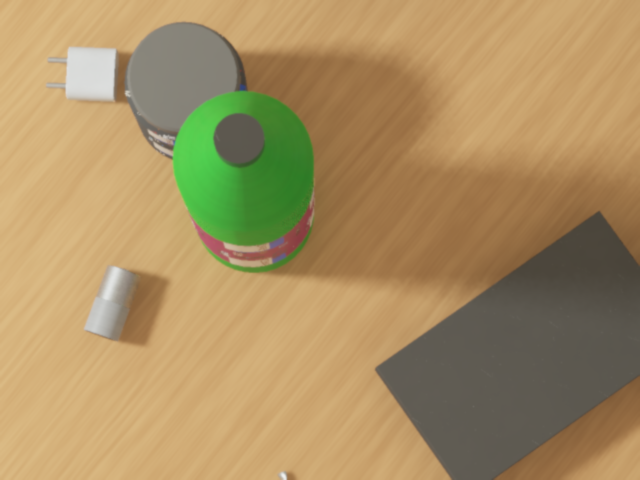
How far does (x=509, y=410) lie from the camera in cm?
147.2

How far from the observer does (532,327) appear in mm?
1479

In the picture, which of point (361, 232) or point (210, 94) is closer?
point (210, 94)

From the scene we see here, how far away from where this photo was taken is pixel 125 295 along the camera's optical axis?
58.72 inches

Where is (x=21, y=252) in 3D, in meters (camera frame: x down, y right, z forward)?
(0.009, -0.218, 1.519)

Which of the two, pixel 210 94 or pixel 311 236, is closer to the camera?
pixel 210 94

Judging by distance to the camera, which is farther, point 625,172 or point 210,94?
point 625,172

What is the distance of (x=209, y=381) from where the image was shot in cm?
150.7

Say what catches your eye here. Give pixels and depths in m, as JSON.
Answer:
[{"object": "charger", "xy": [89, 74], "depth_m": 1.513}, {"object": "battery", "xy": [112, 303], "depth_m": 1.488}]

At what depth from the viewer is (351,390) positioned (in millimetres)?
1506

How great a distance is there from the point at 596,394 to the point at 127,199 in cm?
36.8

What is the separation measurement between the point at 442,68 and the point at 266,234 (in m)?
0.277

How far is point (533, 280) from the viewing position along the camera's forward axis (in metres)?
1.484

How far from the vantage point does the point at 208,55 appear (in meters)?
1.419

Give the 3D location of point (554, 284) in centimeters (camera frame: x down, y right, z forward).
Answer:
(3.2, 16.7, 148.3)

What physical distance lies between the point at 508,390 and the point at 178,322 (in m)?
0.244

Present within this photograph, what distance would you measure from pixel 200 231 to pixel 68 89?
18.6 centimetres

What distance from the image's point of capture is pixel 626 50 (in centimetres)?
153.9
